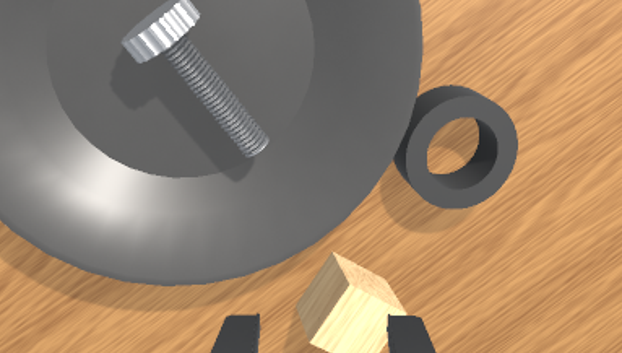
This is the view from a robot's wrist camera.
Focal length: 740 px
depth check: the bolt at <192, 65> vs the cube at <348, 311>, which is farther
=> The cube.
How much distance separates the camera from point <111, 248>?
=> 294 millimeters.
If I'm looking through this camera, how far away is point <169, 322>?
=> 332 millimeters.
What's the camera depth reading for point <427, 187>?
=> 314 millimeters.
In this picture, how far from the camera is point <494, 204>?
=> 346 millimeters.
Give the depth of point <387, 139> relative to the camera.
=> 299 millimeters.
For this image, determine the depth of point <484, 275>.
=> 359 millimeters.
Compute the depth of point <458, 212> in camera coordinates.
=> 344 millimeters.
